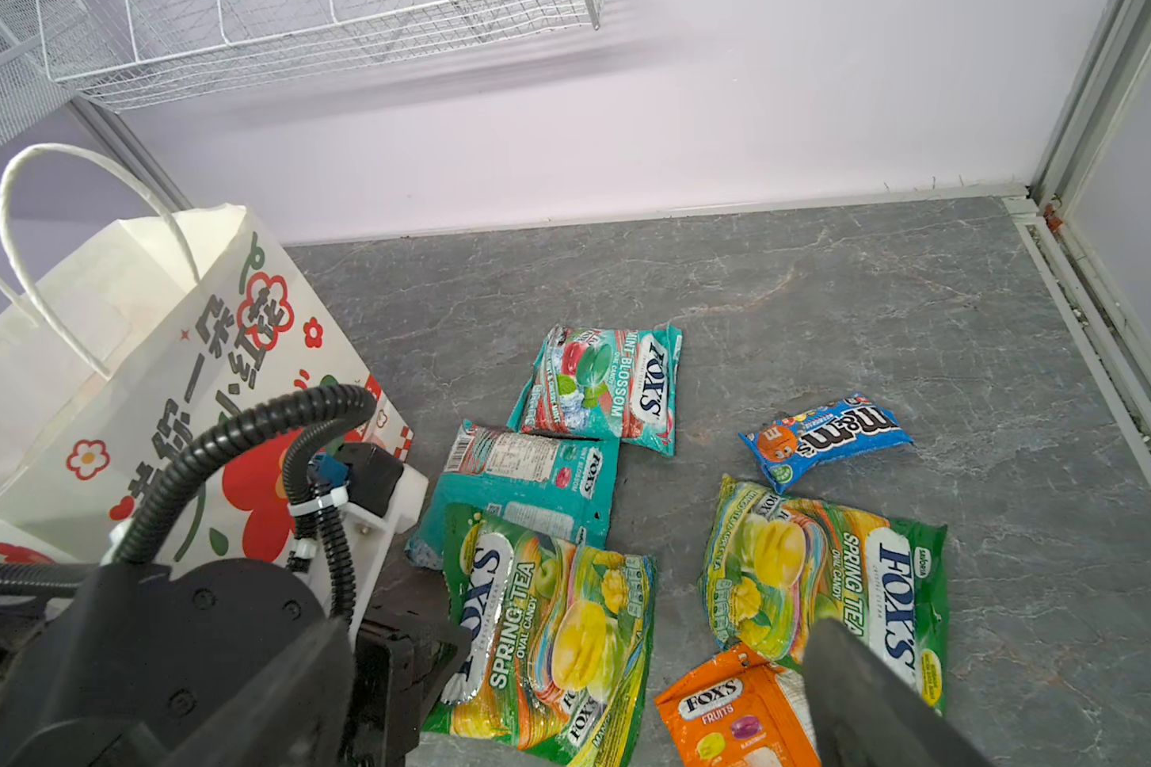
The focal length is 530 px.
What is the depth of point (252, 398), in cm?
35.1
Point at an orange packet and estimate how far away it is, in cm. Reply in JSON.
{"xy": [733, 711], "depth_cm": 32.5}
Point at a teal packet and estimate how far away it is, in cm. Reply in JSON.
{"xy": [601, 387], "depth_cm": 48.6}
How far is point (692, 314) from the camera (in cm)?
56.7
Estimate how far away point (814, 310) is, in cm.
53.5
